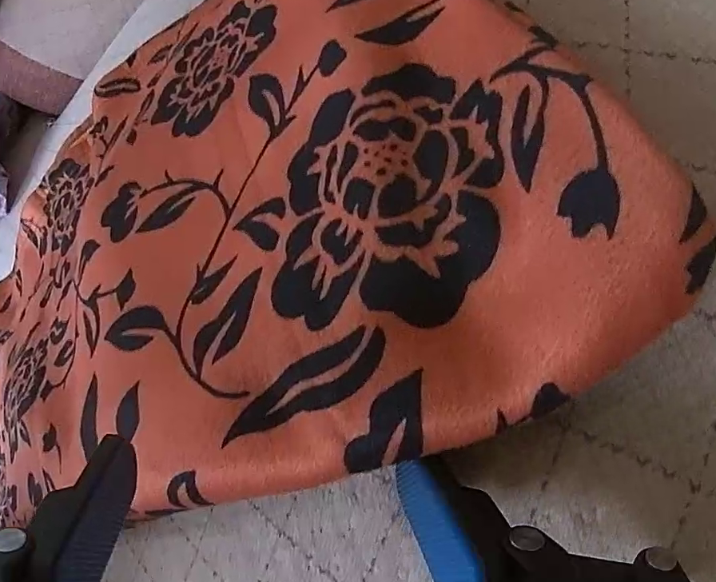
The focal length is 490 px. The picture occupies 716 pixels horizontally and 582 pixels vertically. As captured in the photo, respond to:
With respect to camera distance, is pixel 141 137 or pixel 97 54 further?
pixel 97 54

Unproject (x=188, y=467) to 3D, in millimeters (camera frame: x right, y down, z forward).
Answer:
(-45, 48, 120)

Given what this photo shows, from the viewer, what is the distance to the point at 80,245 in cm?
19.4

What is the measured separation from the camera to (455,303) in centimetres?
9.5

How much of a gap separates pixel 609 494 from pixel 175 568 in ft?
0.530

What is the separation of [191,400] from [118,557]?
135 mm

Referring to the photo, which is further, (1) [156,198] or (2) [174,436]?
(1) [156,198]

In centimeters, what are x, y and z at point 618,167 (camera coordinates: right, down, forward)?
(4.7, -2.2, 7.6)

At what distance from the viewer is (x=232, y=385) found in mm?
121

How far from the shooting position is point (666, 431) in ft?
0.288

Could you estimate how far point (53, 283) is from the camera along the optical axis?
10.16 inches

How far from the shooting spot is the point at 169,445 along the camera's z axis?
0.125m

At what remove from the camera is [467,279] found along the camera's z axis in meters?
0.095

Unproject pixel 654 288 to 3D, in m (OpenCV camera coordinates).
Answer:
(0.052, -0.001, 0.073)

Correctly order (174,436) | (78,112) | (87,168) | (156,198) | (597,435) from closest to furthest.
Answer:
(597,435) < (174,436) < (156,198) < (87,168) < (78,112)

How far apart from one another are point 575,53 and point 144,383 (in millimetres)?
162

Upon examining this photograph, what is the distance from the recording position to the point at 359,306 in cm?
10.6

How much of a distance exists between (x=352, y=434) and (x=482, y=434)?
27mm

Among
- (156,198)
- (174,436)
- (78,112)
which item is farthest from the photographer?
(78,112)

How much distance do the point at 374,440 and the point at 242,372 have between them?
1.63 inches

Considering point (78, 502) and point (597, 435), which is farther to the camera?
point (597, 435)

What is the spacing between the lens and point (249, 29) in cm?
17.2
